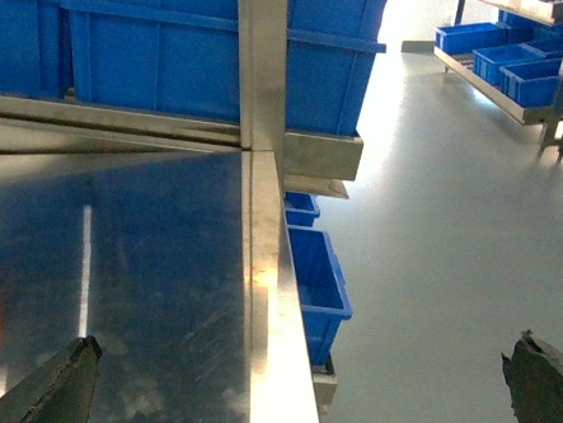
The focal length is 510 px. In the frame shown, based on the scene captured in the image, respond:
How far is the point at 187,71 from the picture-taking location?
78.1 centimetres

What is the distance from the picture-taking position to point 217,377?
14.46 inches

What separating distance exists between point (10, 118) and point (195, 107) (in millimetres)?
280

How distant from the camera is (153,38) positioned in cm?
75.3

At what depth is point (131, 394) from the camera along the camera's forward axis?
0.350 meters

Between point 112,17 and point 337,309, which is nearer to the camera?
point 112,17

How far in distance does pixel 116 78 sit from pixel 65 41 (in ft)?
0.405

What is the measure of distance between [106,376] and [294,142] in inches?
20.61

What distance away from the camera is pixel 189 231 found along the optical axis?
1.820 ft

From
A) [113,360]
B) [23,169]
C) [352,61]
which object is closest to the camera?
[113,360]

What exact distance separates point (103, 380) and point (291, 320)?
0.157 meters

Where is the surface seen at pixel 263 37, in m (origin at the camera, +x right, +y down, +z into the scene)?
(-0.025, -0.230, 0.681)

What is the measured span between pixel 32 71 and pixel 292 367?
0.699m

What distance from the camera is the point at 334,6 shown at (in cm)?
75.3

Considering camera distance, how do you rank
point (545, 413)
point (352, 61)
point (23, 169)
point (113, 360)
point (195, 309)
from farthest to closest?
1. point (352, 61)
2. point (23, 169)
3. point (195, 309)
4. point (113, 360)
5. point (545, 413)

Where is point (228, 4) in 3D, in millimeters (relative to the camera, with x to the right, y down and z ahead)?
(-78, -297, 738)

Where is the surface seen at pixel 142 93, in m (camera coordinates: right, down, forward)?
(-0.218, -0.185, 0.793)

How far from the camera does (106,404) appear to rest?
341 millimetres

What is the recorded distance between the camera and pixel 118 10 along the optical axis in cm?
72.2

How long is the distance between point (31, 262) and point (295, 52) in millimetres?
489

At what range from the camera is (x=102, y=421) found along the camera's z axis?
32.8 centimetres

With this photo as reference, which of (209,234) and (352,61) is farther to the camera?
(352,61)

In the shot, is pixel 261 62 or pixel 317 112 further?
pixel 317 112
